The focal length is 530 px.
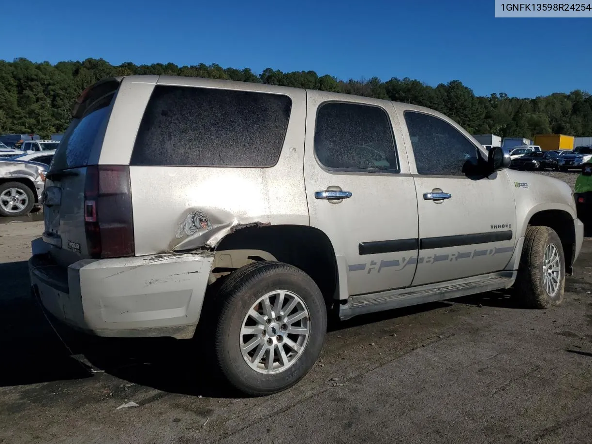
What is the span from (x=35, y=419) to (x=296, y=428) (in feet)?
4.79

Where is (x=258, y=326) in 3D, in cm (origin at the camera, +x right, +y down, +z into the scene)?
(-23, 63, 318)

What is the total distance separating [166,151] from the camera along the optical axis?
3.01m

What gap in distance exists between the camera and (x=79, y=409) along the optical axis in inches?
120

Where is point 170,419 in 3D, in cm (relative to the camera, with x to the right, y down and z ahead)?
(-70, 110, 293)

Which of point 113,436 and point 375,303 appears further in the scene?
point 375,303

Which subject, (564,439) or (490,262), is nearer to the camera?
(564,439)

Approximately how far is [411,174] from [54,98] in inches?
3335

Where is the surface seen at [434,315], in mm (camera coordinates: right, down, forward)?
(1294, 869, 4915)

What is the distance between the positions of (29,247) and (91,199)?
20.2 feet

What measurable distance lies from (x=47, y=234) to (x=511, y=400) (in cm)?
318

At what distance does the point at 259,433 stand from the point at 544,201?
3621mm

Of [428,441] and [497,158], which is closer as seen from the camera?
[428,441]

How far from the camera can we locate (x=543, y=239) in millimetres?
4903

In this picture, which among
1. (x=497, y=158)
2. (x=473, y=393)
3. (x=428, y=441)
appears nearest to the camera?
(x=428, y=441)

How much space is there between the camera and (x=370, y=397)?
3.17m

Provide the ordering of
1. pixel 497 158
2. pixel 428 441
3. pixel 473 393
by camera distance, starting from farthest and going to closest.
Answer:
pixel 497 158, pixel 473 393, pixel 428 441

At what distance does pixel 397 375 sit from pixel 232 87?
2170mm

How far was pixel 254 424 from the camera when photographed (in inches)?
113

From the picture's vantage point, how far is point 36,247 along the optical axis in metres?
3.84

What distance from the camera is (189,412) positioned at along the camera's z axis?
301 cm

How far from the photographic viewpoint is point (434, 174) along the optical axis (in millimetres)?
4189

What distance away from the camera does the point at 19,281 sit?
238 inches
